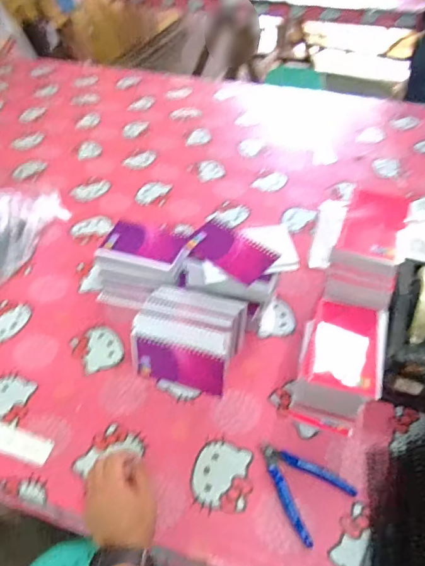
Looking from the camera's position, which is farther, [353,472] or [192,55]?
[192,55]

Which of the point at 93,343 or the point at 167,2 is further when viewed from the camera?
the point at 167,2

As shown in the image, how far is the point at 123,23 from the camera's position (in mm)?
2190

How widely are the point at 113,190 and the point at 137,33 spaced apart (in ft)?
5.65

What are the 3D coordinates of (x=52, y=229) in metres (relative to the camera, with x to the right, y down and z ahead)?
(-0.313, -0.105, 0.838)

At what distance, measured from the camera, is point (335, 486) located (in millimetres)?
515

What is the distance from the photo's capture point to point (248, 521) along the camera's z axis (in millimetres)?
497

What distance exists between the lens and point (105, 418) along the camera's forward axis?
58.7 centimetres

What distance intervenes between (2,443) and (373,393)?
18.63 inches

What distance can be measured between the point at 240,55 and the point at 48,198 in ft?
6.26

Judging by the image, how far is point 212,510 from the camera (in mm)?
506

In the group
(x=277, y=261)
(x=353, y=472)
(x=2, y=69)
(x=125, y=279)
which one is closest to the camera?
(x=353, y=472)

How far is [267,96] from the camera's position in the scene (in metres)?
1.25

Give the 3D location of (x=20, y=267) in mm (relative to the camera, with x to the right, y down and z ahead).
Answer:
(-345, -28, 771)

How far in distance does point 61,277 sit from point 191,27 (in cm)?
197.4

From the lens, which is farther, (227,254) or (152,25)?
(152,25)

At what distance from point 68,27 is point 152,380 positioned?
1826mm

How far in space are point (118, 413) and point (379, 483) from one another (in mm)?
343

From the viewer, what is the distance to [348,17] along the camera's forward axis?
6.417 feet

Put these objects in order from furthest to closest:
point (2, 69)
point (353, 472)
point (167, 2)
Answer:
1. point (167, 2)
2. point (2, 69)
3. point (353, 472)

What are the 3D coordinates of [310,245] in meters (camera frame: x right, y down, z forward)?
(0.184, -0.070, 0.804)

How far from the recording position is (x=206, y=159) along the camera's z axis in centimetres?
102.1

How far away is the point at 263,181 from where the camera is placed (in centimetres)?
94.5
